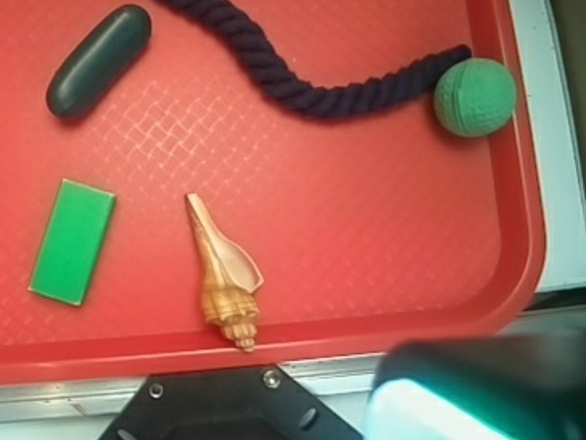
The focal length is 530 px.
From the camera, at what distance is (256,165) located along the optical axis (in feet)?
0.921

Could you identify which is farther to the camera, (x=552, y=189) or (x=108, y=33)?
(x=552, y=189)

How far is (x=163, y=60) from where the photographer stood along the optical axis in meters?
0.274

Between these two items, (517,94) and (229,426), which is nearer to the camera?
(229,426)

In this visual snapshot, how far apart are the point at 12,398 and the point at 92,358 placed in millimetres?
50

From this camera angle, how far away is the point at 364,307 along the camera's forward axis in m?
0.289

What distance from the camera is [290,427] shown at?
0.843 feet

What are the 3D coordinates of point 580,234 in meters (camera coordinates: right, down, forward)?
(0.162, 0.008, 0.327)

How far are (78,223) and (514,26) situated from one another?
0.253 meters

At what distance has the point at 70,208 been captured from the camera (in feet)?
0.806

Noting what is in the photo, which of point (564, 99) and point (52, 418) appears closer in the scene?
point (52, 418)

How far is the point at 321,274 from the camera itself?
28.4 cm

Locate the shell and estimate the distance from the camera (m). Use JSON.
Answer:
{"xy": [222, 276], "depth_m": 0.253}

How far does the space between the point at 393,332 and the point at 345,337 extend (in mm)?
25

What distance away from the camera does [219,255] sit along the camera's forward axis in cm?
25.9

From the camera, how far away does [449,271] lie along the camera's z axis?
0.989 ft

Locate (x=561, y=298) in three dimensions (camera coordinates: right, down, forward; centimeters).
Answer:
(15.0, 4.4, 32.2)

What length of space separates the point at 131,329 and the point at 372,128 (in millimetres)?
165
